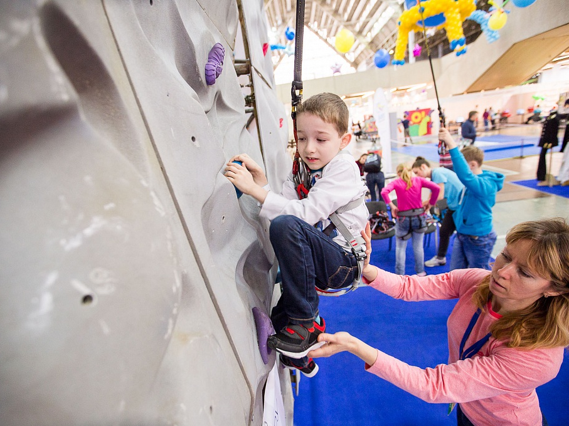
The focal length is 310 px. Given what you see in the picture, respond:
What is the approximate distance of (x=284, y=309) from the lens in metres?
1.10

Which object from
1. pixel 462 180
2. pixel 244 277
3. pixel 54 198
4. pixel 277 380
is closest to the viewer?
pixel 54 198

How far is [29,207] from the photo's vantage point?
0.36m

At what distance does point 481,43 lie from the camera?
12.4m

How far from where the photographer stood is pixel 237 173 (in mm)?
932

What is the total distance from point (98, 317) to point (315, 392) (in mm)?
2322

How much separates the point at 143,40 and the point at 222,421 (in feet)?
2.42

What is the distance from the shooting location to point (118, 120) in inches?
19.3

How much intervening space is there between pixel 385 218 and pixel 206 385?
3.86m

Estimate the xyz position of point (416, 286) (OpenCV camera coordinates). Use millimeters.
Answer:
(658, 370, 1559)

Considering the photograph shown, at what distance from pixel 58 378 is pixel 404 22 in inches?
287

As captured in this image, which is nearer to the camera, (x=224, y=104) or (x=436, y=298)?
(x=224, y=104)

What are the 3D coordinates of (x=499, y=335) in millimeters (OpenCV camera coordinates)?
(810, 464, 1183)

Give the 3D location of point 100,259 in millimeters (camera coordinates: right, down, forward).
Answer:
(-242, 61, 399)

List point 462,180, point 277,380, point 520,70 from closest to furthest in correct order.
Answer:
point 277,380 < point 462,180 < point 520,70

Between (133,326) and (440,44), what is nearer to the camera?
(133,326)

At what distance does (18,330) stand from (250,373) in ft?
1.91

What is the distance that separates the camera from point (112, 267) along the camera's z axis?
16.2 inches

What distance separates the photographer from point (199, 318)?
601mm

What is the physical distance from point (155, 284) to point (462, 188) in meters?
3.33

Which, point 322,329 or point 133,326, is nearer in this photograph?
point 133,326

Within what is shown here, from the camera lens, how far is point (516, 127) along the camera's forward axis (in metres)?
13.9

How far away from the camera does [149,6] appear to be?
618 millimetres
